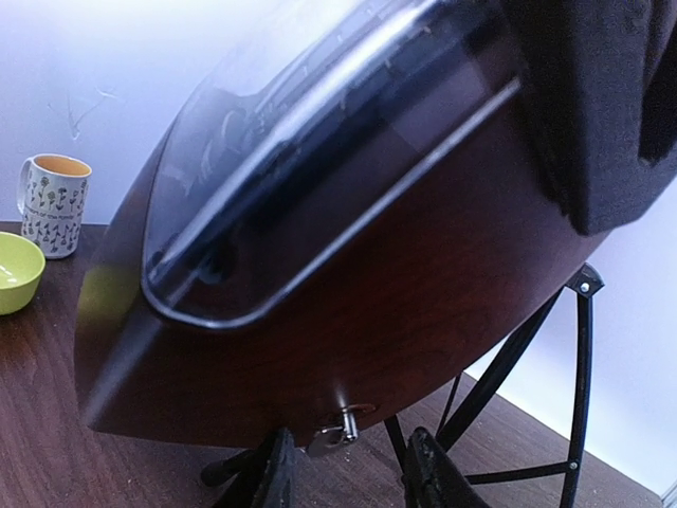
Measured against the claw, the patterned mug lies left.
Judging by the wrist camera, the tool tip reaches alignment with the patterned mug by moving up.
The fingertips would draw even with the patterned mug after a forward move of 267 millimetres.
